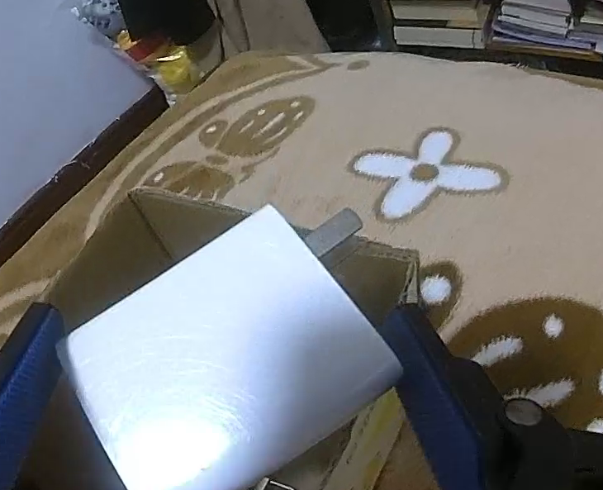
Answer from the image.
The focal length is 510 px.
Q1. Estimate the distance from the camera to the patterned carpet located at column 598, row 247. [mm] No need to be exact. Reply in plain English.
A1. I'd estimate 275mm.

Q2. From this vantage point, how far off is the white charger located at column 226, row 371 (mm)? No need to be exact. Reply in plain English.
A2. 102mm or so.

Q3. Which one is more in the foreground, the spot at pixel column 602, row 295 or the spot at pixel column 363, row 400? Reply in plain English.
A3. It looks like the spot at pixel column 363, row 400 is nearer.

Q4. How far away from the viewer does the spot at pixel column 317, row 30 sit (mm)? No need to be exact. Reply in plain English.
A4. Close to 1062mm.

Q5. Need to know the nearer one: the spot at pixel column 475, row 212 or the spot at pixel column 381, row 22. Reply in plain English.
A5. The spot at pixel column 475, row 212 is nearer the lens.

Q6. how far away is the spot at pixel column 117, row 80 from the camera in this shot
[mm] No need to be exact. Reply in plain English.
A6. 1215mm, roughly.

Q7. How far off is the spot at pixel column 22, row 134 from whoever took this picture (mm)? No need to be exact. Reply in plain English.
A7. Looks like 1067mm.

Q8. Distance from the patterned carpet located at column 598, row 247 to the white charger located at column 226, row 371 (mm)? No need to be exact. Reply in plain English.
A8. My estimate is 263mm.

